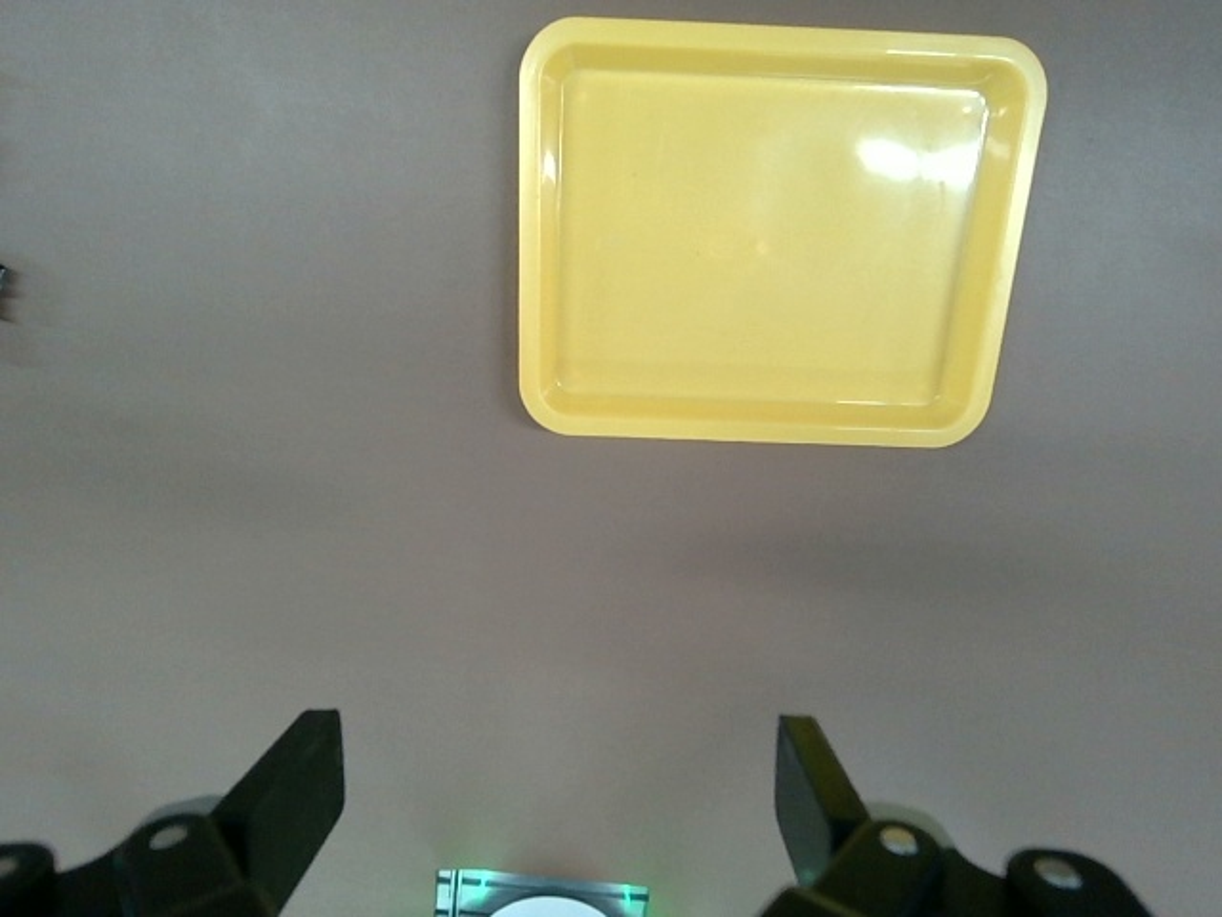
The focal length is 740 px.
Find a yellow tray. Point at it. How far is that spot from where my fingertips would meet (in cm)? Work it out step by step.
Where the fingertips would meet: at (567, 730), depth ≈ 16.4 cm
Yellow tray: at (770, 214), depth ≈ 50.8 cm
Ahead = object depth - fingertip depth = 50.8 - 16.4 = 34.4 cm
Right of the fingertips ≈ 11.7 cm
Down from the fingertips ≈ -23.0 cm
Straight-line distance = √(ahead² + right² + down²) = √(34.4² + 11.7² + (-23.0)²) = 43.0 cm
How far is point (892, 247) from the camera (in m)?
0.515
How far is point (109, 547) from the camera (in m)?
0.579
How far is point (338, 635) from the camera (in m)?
0.602
